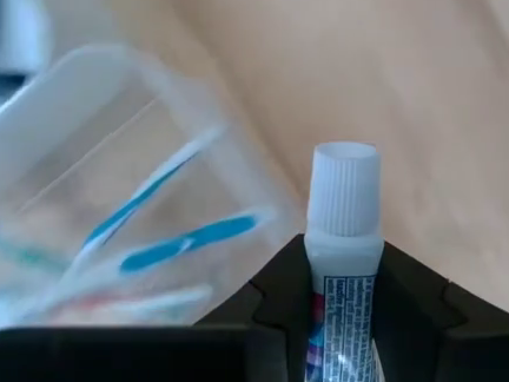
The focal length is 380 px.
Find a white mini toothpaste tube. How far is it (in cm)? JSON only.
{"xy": [343, 232], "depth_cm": 8.3}
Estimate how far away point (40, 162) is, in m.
0.23
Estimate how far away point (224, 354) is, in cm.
3.5
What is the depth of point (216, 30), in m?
0.20
